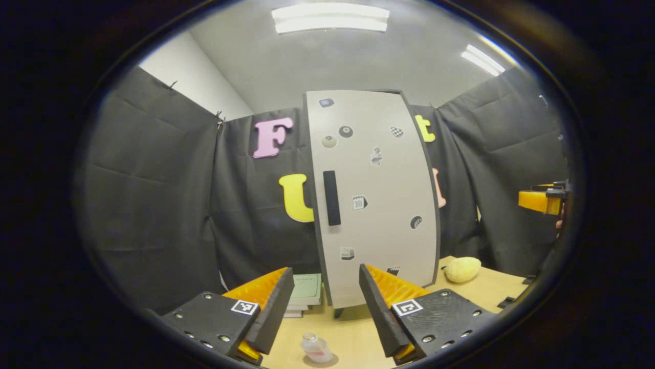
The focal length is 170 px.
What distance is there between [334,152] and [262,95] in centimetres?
290.4

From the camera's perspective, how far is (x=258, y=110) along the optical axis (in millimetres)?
2948

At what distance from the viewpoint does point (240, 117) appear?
7.774 ft

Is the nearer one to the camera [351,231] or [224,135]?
[351,231]

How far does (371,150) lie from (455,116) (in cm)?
138.7

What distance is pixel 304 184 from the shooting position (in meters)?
1.00

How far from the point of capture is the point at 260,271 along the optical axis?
34.90 inches

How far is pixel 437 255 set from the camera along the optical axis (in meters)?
0.40

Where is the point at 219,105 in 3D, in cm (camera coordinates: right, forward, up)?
(-151.3, 170.9, 128.9)

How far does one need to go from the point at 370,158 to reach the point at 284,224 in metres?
0.70

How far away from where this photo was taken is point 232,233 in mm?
926

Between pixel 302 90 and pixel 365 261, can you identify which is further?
pixel 302 90

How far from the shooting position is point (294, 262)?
88.4 cm

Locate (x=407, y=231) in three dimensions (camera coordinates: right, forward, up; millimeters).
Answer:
(252, 442, -163)

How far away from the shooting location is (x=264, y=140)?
1.14 m

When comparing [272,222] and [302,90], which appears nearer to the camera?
[272,222]

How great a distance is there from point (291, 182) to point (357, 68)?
90.50 inches

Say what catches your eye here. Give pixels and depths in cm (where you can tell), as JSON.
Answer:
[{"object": "tabletop", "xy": [353, 333]}, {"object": "small clear bottle", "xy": [314, 347]}, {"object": "cabinet door", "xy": [376, 200], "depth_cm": 47.3}, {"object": "sponge", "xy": [462, 269]}, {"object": "dark vertical handle", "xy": [331, 198], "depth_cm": 47.6}]
